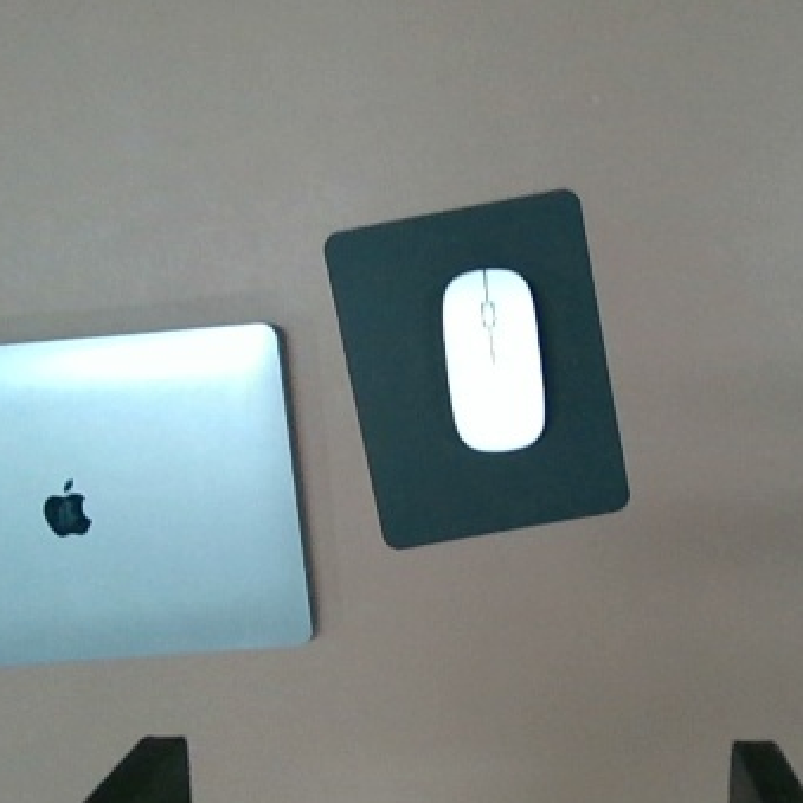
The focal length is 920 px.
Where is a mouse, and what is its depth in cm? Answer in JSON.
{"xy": [498, 361], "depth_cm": 56.8}
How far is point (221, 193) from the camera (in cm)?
57.4
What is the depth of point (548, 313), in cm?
58.4
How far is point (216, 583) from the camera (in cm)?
60.2
